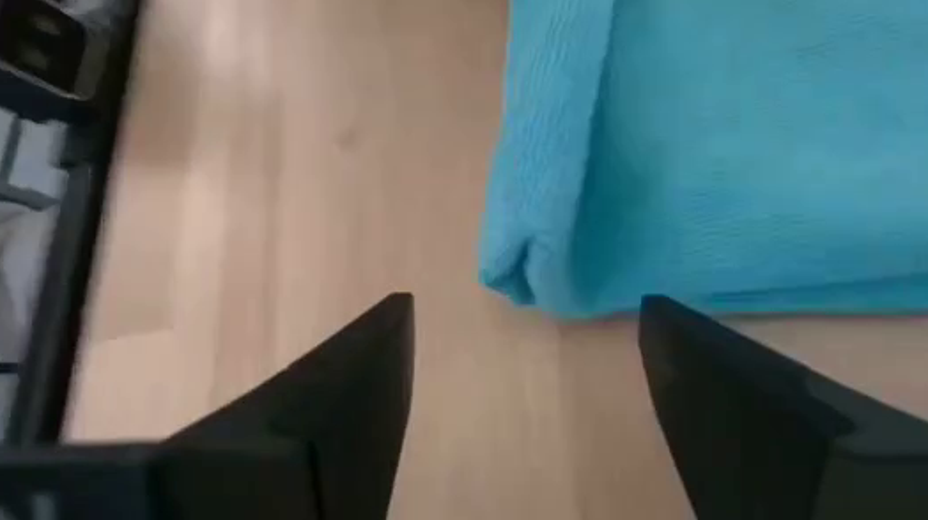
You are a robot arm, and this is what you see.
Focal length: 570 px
**End effector frame, image vertical: up or down toward the teal blue microfiber towel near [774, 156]?**
up

**Which way is the teal blue microfiber towel from the fingertips, left or right, and how far? A rough figure will do. Say it as you would aloud.**
right six centimetres

**What's the approach distance from the fingertips to the teal blue microfiber towel? A rough figure will do. Say it as you would aloud.**
four centimetres

